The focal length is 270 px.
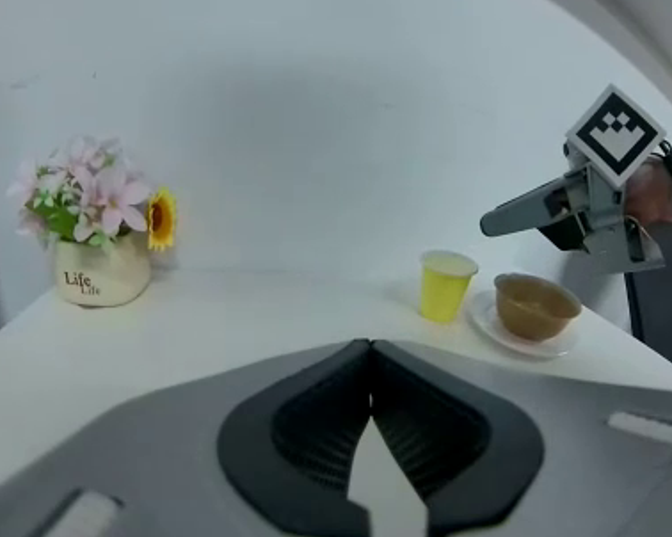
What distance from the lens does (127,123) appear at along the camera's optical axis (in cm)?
29.8

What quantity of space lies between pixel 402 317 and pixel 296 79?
0.350 meters

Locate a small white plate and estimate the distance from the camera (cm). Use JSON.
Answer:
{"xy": [482, 322], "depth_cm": 31.4}

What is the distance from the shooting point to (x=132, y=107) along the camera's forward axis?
0.290 m

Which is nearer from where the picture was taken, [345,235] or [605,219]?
[605,219]

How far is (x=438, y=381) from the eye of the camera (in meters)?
0.079

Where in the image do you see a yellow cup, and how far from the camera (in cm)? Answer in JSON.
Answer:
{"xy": [445, 287], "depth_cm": 30.6}

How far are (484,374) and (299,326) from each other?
205 mm

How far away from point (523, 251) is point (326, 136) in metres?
0.465

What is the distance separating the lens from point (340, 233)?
1.347 ft

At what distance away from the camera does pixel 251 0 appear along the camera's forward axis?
0.246 m

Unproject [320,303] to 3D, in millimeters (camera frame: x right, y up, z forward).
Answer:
(-20, -46, 363)

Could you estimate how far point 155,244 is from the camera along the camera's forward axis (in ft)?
1.008

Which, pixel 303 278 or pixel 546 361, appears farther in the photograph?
pixel 303 278

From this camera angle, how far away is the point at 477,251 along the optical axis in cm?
46.6

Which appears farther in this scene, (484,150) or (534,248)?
(534,248)

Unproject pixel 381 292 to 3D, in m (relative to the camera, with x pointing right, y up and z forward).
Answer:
(0.065, -0.036, 0.392)

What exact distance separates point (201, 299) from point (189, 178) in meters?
0.167

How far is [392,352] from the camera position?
0.329 feet
